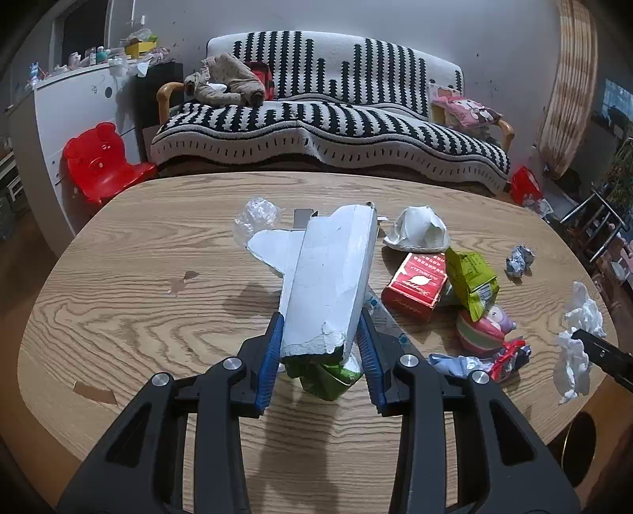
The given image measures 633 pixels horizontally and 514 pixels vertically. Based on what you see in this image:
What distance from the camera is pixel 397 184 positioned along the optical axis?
476mm

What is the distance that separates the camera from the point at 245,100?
2.785 ft

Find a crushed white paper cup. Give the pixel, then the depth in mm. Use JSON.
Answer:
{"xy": [419, 229], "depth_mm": 269}

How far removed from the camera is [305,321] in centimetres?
10.5

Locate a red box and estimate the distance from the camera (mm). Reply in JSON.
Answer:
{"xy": [415, 285], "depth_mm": 238}

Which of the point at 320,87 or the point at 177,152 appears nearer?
the point at 177,152

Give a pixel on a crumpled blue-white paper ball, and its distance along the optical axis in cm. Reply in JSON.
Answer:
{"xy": [520, 261], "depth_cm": 29.3}

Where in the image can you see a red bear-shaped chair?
(103, 162)

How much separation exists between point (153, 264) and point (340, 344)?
0.284 m

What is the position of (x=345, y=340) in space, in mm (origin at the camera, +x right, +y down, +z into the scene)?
(11, 34, 94)

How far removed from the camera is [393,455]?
14.0cm

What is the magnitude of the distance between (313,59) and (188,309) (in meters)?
1.404

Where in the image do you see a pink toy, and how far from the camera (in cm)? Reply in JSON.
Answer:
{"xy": [483, 328], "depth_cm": 18.8}

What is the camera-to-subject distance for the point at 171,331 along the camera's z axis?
8.07 inches

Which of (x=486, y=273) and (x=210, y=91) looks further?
(x=210, y=91)

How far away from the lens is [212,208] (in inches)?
14.26

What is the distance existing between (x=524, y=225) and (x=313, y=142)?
73.1 cm

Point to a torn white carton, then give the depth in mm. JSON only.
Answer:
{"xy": [328, 273], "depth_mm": 118}

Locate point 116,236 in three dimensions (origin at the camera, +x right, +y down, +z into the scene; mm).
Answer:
(-328, -31, 296)

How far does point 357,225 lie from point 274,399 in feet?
0.499

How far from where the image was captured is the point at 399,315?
245mm

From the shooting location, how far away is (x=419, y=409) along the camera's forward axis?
53mm

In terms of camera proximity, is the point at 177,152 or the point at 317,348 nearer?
the point at 317,348
